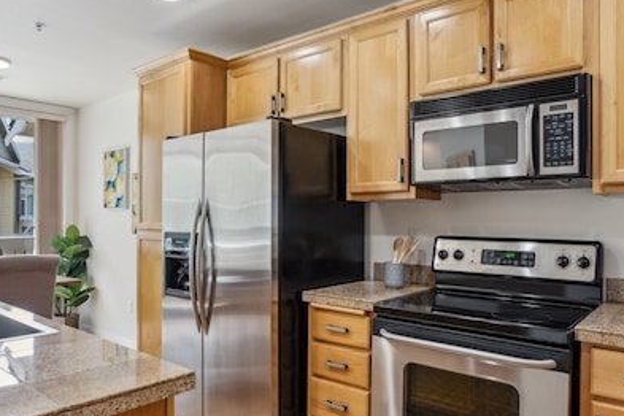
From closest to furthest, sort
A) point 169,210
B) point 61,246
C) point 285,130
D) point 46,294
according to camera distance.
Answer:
point 285,130
point 169,210
point 46,294
point 61,246

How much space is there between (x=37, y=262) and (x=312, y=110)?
212 centimetres

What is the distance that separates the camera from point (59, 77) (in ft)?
14.3

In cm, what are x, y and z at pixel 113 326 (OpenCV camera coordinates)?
(-195, 116, 496)

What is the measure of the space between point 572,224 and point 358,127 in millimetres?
1074

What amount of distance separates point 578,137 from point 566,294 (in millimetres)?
705

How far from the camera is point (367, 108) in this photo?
251 centimetres

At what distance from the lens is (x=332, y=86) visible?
8.69ft

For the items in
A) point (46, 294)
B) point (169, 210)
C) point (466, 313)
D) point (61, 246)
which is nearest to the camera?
point (466, 313)

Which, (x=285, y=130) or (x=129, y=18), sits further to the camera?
(x=129, y=18)

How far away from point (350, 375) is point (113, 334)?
138 inches

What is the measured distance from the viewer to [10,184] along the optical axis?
5.35 meters

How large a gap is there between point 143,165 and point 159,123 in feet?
0.99

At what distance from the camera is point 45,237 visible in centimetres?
541

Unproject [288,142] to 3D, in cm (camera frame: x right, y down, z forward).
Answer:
(-11, -30, 238)

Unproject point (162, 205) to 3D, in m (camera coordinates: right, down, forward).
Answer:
(-0.86, -0.01, 2.95)

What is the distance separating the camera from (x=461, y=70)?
220cm

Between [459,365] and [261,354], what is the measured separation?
0.95 m

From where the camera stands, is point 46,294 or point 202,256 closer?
point 202,256

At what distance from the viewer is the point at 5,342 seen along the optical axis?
1.34m

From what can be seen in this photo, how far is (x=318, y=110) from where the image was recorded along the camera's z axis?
2.70 meters

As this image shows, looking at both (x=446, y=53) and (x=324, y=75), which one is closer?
(x=446, y=53)

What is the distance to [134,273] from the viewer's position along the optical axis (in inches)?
187
